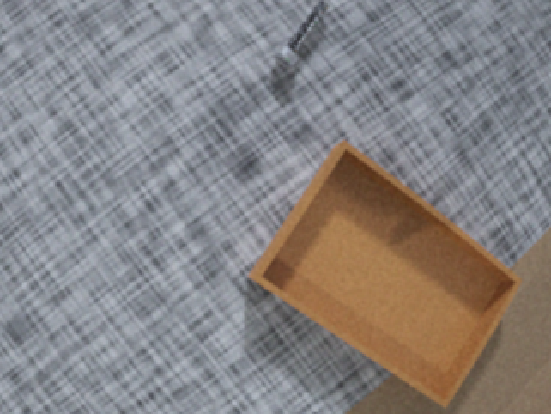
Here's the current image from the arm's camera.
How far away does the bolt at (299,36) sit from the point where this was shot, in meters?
0.207 meters
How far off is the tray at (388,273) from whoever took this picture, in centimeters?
20.9 centimeters
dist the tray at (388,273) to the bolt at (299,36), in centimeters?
10.3 centimeters
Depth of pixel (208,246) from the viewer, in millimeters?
203 millimeters
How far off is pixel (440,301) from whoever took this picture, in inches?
8.3 inches
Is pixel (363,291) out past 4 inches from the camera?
Yep
